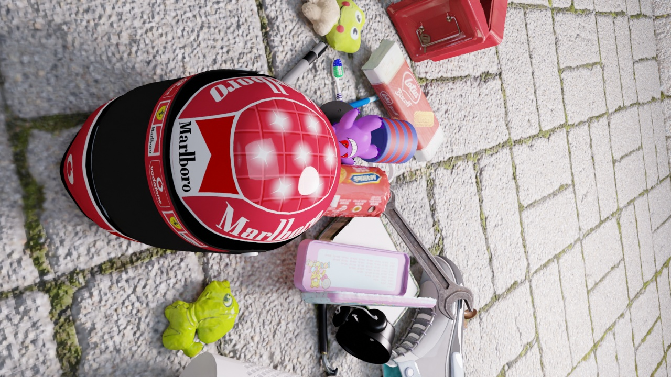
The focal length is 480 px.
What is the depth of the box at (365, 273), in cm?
68.7
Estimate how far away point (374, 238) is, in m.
0.756
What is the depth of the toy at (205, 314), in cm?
59.2
